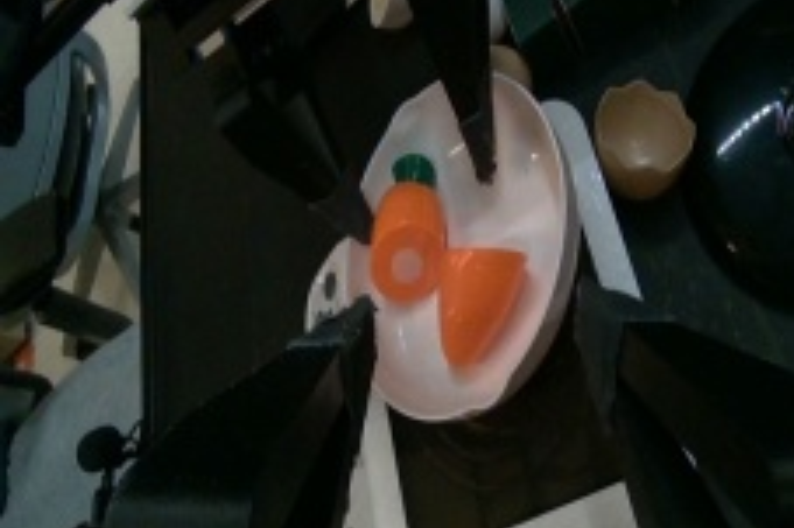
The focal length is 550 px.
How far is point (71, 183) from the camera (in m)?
1.03
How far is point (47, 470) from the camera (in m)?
0.56
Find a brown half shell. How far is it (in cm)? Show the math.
Pixel: (641, 134)
Endpoints: (596, 141), (694, 141)
Size in the image = 694 − 596 = 98 px
True size ≈ 3.6 cm
Depth = focal length × true size ÷ size in the image = 550 × 3.6 ÷ 98 = 20.2 cm
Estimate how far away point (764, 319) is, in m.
0.20
